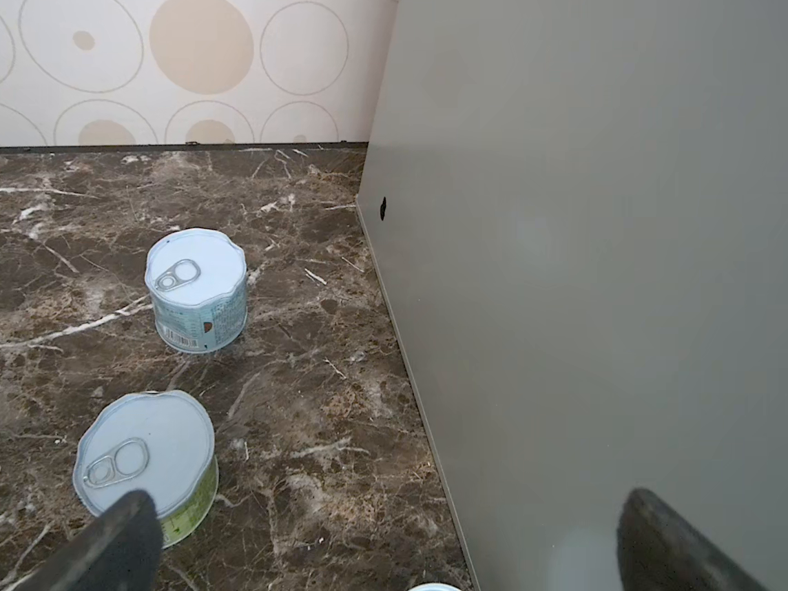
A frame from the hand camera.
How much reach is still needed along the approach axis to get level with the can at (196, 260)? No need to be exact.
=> 27 centimetres.
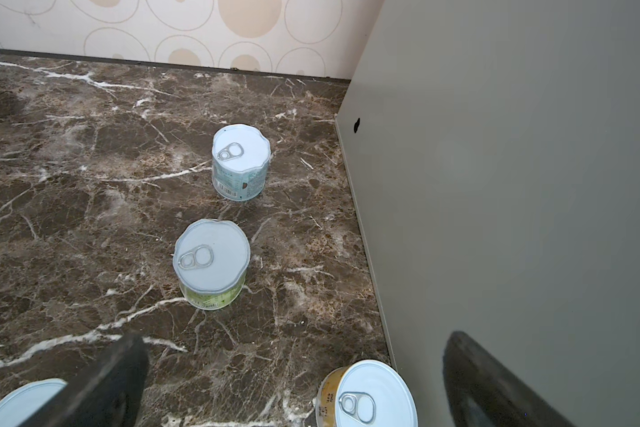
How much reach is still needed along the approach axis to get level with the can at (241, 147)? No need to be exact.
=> 30 centimetres.
